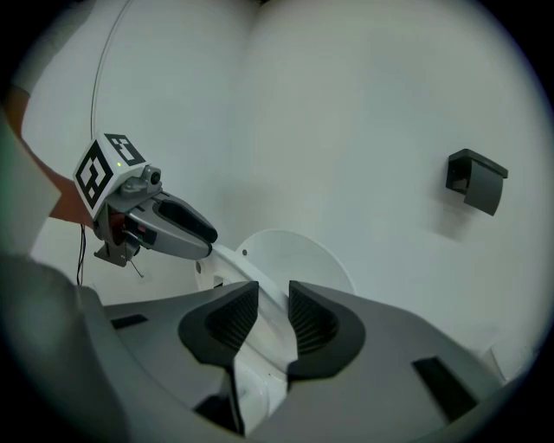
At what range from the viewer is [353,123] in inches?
13.25

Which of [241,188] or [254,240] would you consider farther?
[241,188]

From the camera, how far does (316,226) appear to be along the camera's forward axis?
1.627 feet

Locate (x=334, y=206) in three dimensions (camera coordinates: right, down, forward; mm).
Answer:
(208, -49, 439)

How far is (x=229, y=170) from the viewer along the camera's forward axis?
0.772 m

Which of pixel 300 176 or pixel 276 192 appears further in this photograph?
pixel 276 192

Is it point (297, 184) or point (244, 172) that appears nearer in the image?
point (297, 184)

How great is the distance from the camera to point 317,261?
225 millimetres

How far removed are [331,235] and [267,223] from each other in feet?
1.036

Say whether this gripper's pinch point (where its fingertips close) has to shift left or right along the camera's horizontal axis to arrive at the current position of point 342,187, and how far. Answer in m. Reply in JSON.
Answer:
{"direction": "right", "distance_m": 0.233}

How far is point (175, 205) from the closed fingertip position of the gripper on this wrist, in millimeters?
169

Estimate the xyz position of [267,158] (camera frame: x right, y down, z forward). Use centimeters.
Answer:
(-3.7, -28.8, 57.8)

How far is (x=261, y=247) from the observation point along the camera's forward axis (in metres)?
0.300

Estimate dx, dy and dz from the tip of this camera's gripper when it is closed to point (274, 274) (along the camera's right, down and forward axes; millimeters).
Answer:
(5, 70, 175)

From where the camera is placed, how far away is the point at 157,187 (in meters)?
0.153

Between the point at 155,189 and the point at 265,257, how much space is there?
248mm

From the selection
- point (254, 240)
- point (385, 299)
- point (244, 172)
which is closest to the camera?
point (254, 240)

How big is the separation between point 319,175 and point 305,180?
62mm

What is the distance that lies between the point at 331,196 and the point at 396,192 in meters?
0.212

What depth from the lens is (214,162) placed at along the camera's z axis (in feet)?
2.302

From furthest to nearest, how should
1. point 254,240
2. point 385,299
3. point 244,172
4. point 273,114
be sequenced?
point 244,172
point 273,114
point 385,299
point 254,240

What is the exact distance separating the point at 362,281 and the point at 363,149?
0.464m

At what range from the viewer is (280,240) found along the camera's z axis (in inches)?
10.70

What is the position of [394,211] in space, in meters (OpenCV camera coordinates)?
(0.363, -0.027, 0.320)

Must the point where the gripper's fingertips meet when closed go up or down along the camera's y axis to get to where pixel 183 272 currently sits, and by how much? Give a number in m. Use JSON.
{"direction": "down", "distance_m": 0.277}

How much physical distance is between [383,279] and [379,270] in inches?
1.66

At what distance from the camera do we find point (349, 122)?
13.53 inches
